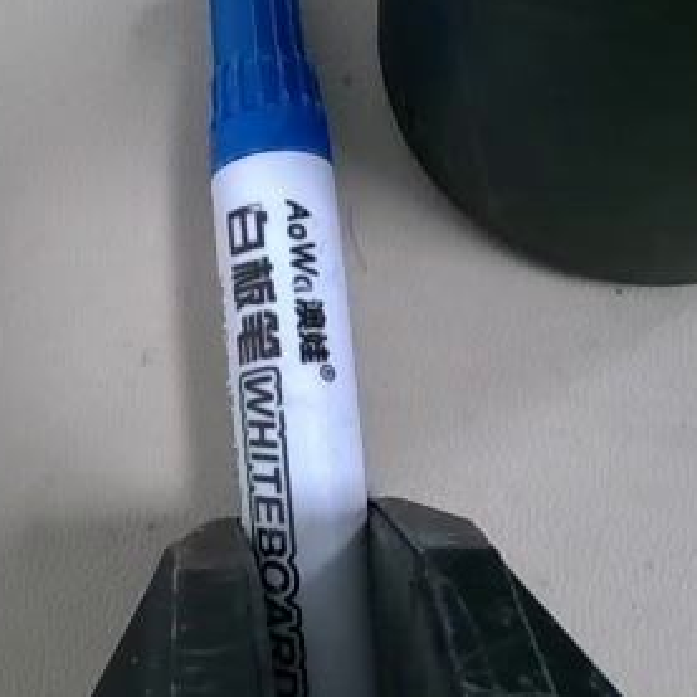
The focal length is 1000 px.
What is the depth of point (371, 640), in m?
0.095
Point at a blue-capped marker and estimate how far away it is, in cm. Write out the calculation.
Location: (283, 270)
Edges: (239, 471), (362, 458)
Apparent size = √((362 − 239)² + (471 − 458)²) = 124 px
Actual size ≈ 1.2 cm
Distance = focal length × actual size ÷ apparent size = 1000 × 1.2 ÷ 124 = 9.7 cm
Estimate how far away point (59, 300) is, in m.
0.119
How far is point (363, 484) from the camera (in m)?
0.098
